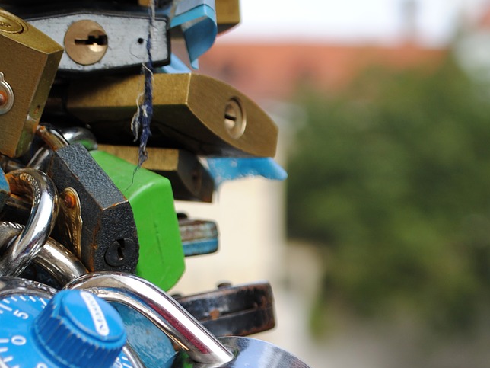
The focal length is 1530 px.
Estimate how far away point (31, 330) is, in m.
0.330
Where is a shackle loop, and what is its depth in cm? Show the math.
Position in the image: (157, 312)
Endpoints: (89, 273), (230, 357)
Span in pixels = sqrt((230 - 89)^2 + (357 - 273)^2) = 164 px
Actual span: about 3.9 cm
Depth = focal length * actual span / span in pixels = 1530 * 3.9 / 164 = 36.4 cm
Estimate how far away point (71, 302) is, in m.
0.327
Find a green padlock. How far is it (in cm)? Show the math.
Position in the image: (149, 219)
Endpoints: (100, 148), (175, 283)
Span in pixels = sqrt((175 - 100)^2 + (283 - 148)^2) = 154 px
Actual span: about 4.0 cm
Depth = focal length * actual span / span in pixels = 1530 * 4.0 / 154 = 39.7 cm
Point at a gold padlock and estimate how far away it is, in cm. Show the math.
Position in the image: (175, 113)
Endpoints: (62, 96), (277, 129)
Span in pixels = sqrt((277 - 62)^2 + (129 - 96)^2) = 218 px
Actual span: about 6.0 cm
Depth = focal length * actual span / span in pixels = 1530 * 6.0 / 218 = 42.1 cm
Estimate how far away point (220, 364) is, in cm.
36.1
